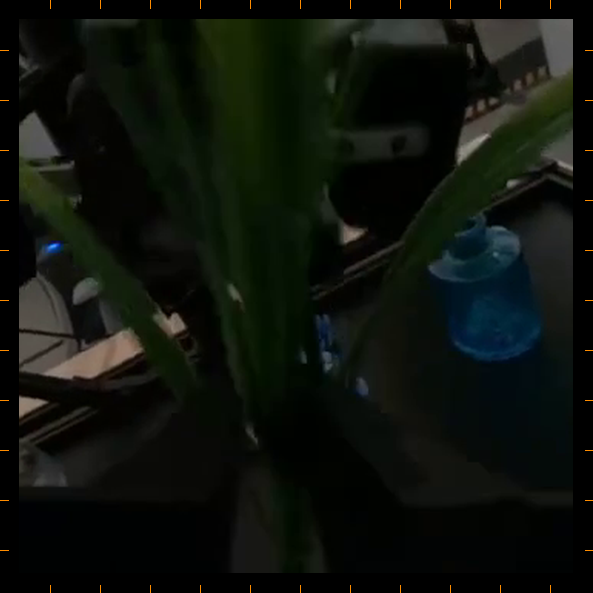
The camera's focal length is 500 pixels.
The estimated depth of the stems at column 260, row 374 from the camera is 9.4 centimetres.
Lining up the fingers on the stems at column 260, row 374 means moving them 0.4 centimetres left and 0.9 centimetres up.
